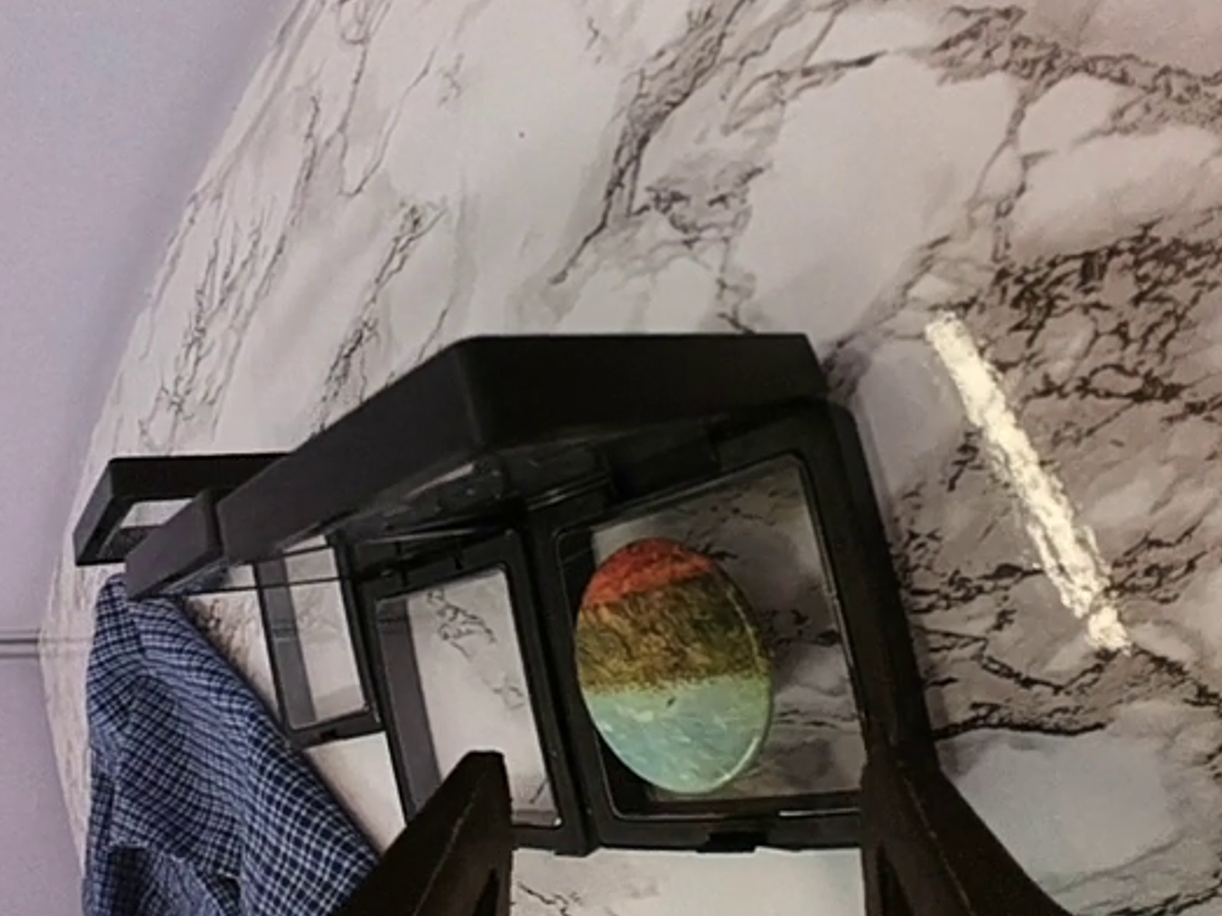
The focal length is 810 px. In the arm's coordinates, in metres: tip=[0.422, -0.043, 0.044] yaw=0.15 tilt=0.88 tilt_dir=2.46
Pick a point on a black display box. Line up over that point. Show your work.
Black display box: at (641, 393)
Where the gripper would land: (773, 746)
Gap right in the picture ≈ 0.005 m (measured in the arm's xy plane; from this camera angle, the point appears left of the landing spot)
Gap up in the picture ≈ 0.050 m
Picture right, in the arm's axes = (cos(yaw), sin(yaw)) = (cos(0.15), sin(0.15)) = (0.989, 0.149)
Picture up, in the arm's axes = (-sin(yaw), cos(yaw)) = (-0.149, 0.989)
Move = gap right × picture right + gap up × picture up = 0.005 × (0.989, 0.149) + 0.050 × (-0.149, 0.989) = (-0.003, 0.050) m
New position = tip + move = (0.422, -0.043) + (-0.003, 0.050) = (0.419, 0.007) m
Length of the move = √((-0.003)² + 0.050²) = 0.050 m
Lined up before moving (within 0.02 m)? 0.050 ≥ 0.02, so no
